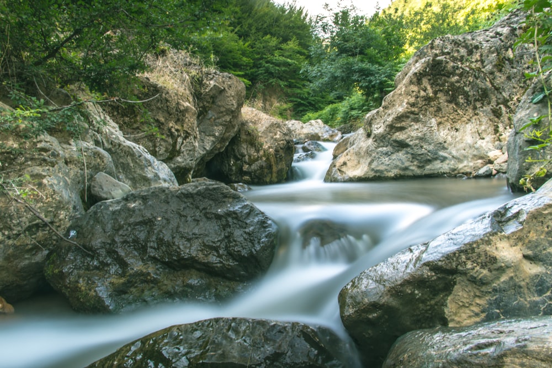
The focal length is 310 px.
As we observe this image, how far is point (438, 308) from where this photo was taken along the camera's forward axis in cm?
179

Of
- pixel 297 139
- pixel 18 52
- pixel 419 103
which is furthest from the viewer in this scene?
pixel 297 139

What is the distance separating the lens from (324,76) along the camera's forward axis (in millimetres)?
12711

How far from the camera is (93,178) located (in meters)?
3.21

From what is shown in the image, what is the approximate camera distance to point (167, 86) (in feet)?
17.9

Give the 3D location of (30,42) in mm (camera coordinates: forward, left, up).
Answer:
(2768, 2213, 1276)

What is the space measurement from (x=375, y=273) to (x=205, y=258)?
4.60 feet

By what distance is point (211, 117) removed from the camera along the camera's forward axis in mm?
6703

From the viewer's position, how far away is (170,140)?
18.0 ft

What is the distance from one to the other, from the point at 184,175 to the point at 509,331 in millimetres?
5498

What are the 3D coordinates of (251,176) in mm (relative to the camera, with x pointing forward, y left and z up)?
(7648, 597, 178)

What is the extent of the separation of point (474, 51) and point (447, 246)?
604 centimetres

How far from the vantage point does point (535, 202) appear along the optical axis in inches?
69.8

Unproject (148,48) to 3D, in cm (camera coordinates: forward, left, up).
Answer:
(322, 133, 142)

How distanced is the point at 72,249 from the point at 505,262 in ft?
10.2

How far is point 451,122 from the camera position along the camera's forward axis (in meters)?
5.96

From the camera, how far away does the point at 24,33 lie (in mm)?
2631

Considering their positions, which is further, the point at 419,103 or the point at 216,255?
the point at 419,103

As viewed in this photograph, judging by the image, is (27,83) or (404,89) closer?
(27,83)

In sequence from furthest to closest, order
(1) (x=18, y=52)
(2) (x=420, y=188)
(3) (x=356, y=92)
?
1. (3) (x=356, y=92)
2. (2) (x=420, y=188)
3. (1) (x=18, y=52)

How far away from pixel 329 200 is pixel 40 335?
355 centimetres

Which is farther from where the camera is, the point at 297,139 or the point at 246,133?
the point at 297,139

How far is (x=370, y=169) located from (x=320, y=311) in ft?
14.9
